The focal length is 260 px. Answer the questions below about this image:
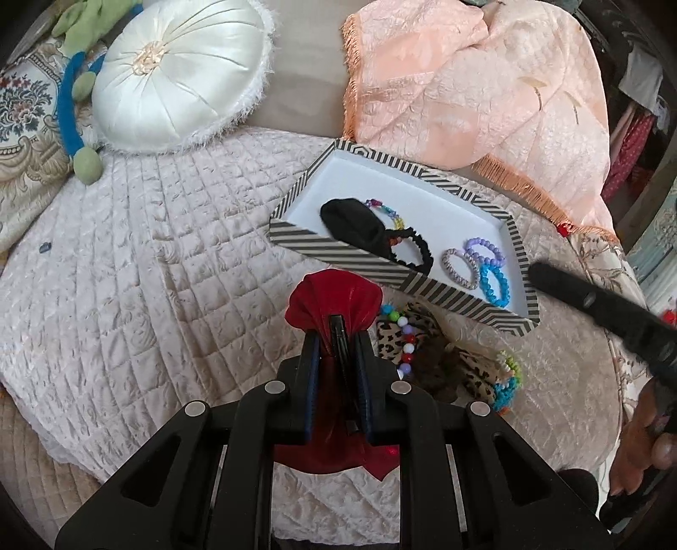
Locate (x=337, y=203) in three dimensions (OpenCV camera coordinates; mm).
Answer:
(3, -81, 280)

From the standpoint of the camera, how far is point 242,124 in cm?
48.1

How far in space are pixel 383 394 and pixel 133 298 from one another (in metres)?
0.242

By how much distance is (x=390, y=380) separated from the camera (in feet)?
0.281

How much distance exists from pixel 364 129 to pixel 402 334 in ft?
1.327

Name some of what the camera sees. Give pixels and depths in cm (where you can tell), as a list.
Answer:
- round white satin cushion (177, 71)
- quilted pale pink bedspread (148, 262): 22.1 cm
- peach blanket (486, 85): 34.8 cm

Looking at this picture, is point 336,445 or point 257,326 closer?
point 336,445

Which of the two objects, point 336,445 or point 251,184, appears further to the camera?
point 251,184

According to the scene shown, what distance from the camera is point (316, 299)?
0.123m

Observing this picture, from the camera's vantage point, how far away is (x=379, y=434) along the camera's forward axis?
0.213 ft

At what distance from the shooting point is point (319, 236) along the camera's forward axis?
24.3 cm

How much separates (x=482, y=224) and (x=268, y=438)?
0.441 metres

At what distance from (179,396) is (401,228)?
301 millimetres

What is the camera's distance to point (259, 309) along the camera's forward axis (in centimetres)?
22.4

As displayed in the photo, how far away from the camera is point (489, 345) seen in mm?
248

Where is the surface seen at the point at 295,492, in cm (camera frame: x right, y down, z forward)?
(-2.9, 16.1, 14.4)

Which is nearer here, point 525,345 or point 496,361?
point 496,361

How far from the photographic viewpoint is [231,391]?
6.89 inches
